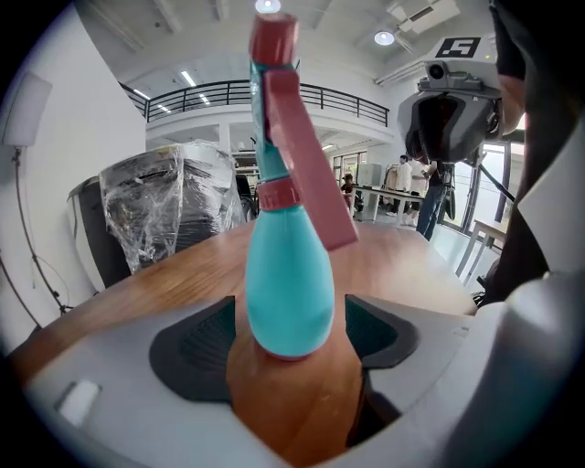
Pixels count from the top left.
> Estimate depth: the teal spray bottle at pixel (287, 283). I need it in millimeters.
69 mm
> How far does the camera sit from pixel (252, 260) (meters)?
0.076 m
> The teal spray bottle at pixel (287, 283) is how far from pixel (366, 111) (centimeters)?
515.4 cm
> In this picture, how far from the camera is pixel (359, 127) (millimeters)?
3136 mm
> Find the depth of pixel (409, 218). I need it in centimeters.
252.6 cm
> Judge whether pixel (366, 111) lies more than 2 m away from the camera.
yes
